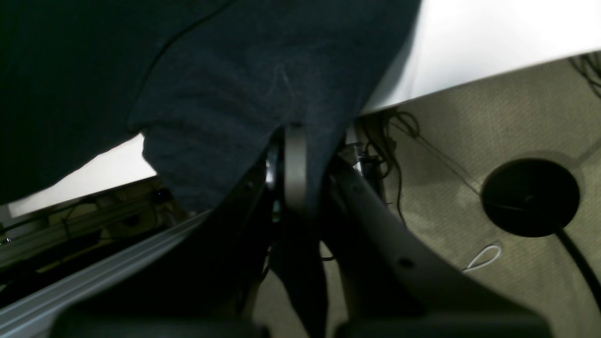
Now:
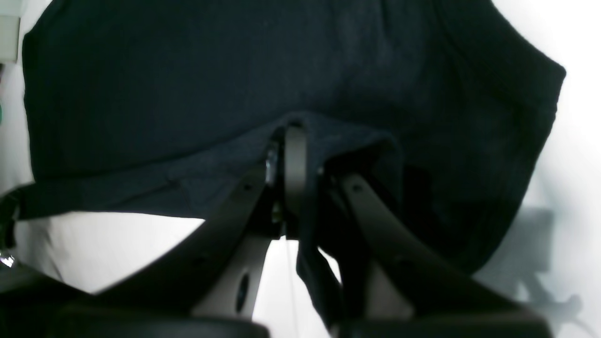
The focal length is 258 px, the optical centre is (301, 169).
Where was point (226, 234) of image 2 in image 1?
on the gripper
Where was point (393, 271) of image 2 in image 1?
on the gripper
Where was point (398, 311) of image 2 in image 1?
on the gripper
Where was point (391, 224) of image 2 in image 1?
on the gripper
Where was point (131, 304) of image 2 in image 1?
on the gripper
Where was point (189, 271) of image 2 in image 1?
on the gripper
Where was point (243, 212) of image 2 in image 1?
on the gripper
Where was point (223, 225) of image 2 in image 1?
on the gripper
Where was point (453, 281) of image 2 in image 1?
on the gripper
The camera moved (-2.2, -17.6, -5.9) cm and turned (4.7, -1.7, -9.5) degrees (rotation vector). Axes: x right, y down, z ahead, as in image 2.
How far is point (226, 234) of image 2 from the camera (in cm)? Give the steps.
Same point in image 1: it moves with the camera, so can't triangulate
Depth ≈ 6.6 cm
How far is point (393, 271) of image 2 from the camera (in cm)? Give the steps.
Same point in image 1: it moves with the camera, so can't triangulate
Depth ≈ 5.6 cm
